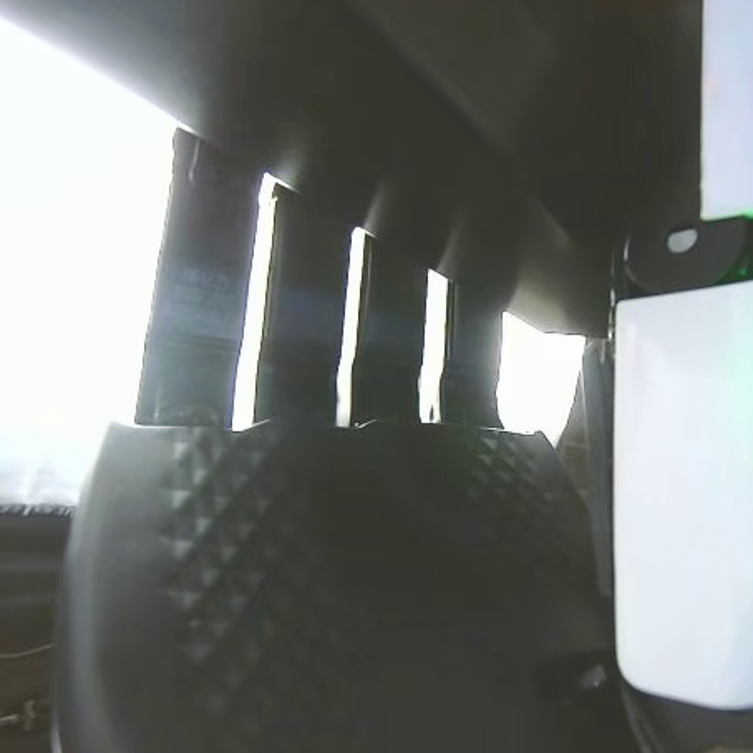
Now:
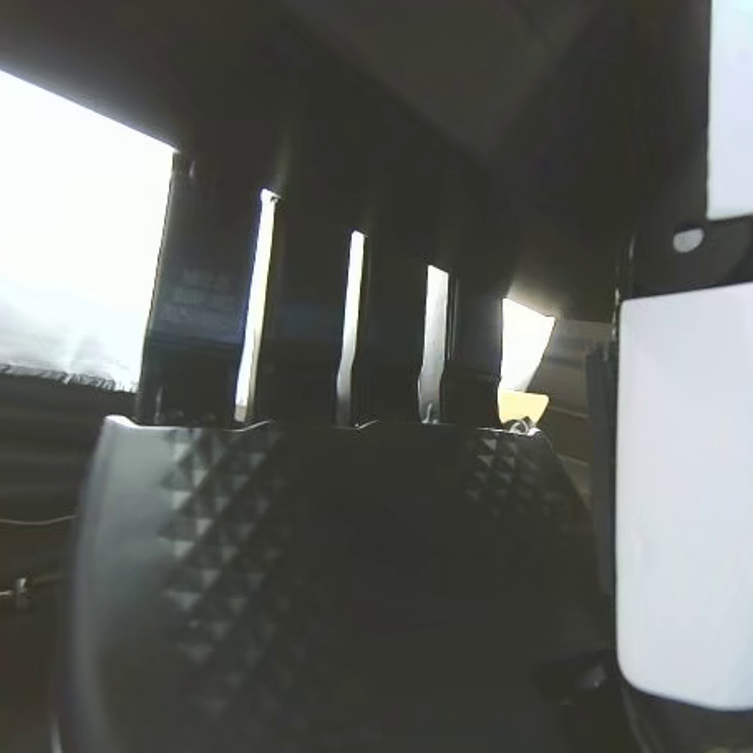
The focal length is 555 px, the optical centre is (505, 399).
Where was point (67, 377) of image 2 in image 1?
[26, 508]
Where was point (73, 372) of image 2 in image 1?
[33, 503]
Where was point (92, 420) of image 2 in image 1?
[61, 547]
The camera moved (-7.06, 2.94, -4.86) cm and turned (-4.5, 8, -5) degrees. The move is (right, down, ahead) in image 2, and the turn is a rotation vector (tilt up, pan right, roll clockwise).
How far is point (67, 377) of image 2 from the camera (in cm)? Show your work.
Match in image 1: (26, 508)
Lens distortion: too large to triangulate
Depth by eye ≈ 34.7 cm
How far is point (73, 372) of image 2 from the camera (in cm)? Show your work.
Match in image 1: (33, 503)
Lens distortion: too large to triangulate
Depth by eye ≈ 34.8 cm
